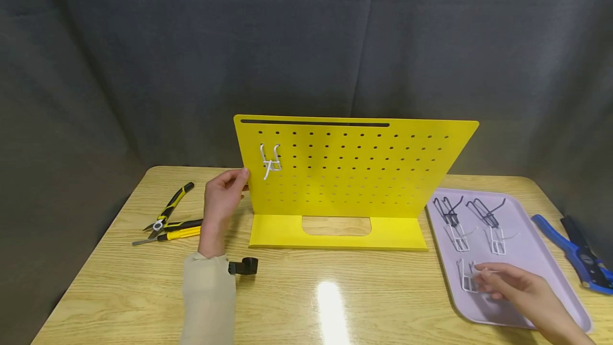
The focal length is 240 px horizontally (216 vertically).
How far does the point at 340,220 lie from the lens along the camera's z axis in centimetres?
52.0

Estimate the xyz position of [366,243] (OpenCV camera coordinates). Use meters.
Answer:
(0.123, 0.157, 0.485)

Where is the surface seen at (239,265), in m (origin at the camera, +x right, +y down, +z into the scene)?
(-0.099, 0.156, 0.366)

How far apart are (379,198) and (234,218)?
0.308 meters

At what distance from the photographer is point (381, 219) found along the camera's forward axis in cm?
52.4

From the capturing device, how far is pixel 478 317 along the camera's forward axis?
397mm

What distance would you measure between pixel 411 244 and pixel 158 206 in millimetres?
548

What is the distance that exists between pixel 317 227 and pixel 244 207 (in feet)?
0.572

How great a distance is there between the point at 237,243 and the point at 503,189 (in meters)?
0.645

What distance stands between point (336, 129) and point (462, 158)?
1.328 feet

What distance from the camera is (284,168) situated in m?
0.419

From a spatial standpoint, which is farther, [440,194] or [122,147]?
[440,194]

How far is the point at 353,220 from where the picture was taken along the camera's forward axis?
0.521 m

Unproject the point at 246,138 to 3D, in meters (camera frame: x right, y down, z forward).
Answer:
(-0.090, -0.060, 0.373)

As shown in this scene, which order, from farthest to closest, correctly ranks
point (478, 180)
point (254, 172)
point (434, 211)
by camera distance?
1. point (478, 180)
2. point (434, 211)
3. point (254, 172)

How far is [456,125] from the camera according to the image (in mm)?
354

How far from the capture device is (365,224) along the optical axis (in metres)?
0.516

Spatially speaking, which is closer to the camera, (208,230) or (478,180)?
(208,230)

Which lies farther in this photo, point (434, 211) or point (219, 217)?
point (434, 211)

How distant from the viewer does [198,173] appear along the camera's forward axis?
0.616 m

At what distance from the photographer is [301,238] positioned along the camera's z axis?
1.593ft

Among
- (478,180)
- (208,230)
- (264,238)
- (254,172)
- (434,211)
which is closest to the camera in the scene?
(208,230)

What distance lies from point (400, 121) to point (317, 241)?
0.292m
